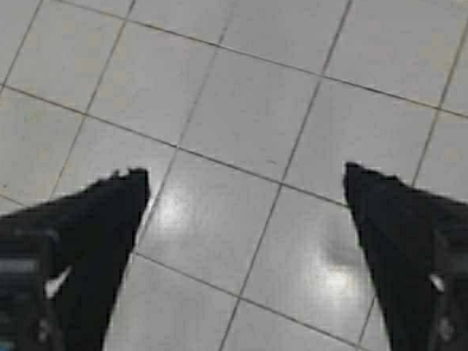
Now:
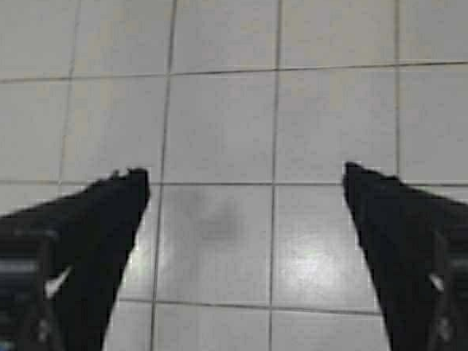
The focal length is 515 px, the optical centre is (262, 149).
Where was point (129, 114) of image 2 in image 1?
[268, 102]
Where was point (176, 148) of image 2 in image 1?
[307, 153]
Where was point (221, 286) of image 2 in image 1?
[313, 308]
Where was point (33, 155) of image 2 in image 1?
[158, 111]
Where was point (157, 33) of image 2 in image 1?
[321, 28]
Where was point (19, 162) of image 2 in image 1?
[142, 113]
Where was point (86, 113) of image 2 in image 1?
[224, 86]
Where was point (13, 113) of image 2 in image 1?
[150, 61]
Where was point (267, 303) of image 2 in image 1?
[355, 341]
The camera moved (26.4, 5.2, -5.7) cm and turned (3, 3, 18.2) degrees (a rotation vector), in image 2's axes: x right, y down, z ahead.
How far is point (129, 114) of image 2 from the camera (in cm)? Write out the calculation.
In image 1: (268, 102)
Lens distortion: small
Corrected for the turn = (268, 102) rotated by (-3, -3, -18.2) degrees = (231, 133)
Shift in x = 231 − 129 = 102 px
Pixels from centre = 231 − 262 = -31 px
Depth = (focal length × move right − pixels from centre × move ahead) ÷ shift = (515 × 26.4 − (-31) × (-5.7)) ÷ 102 = (13596 − 176.7) ÷ 102 = 13419.3 ÷ 102 = 131.6 cm
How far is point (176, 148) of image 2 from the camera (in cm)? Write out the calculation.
In image 1: (307, 153)
Lens distortion: small
Corrected for the turn = (307, 153) rotated by (-3, -3, -18.2) degrees = (284, 170)
Shift in x = 284 − 176 = 108 px
Pixels from centre = 284 − 262 = 22 px
Depth = (focal length × move right − pixels from centre × move ahead) ÷ shift = (515 × 26.4 − 22 × (-5.7)) ÷ 108 = (13596 − (-125.4)) ÷ 108 = 13721.4 ÷ 108 = 127.0 cm
